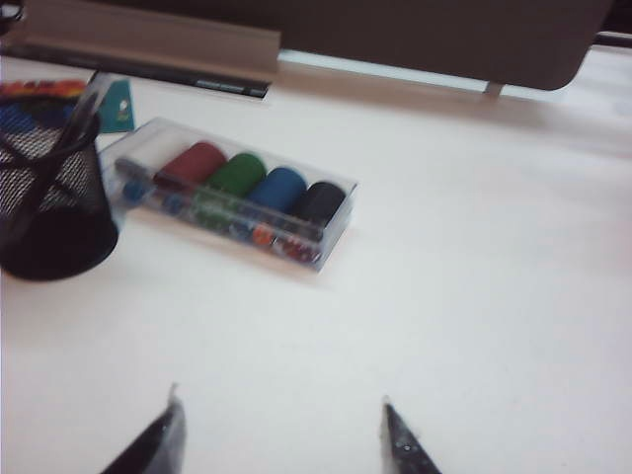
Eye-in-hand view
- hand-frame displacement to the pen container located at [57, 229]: left: 175 mm, down: 75 mm, forward: 198 mm
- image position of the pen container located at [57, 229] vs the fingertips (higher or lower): higher
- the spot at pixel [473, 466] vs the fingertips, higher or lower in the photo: lower
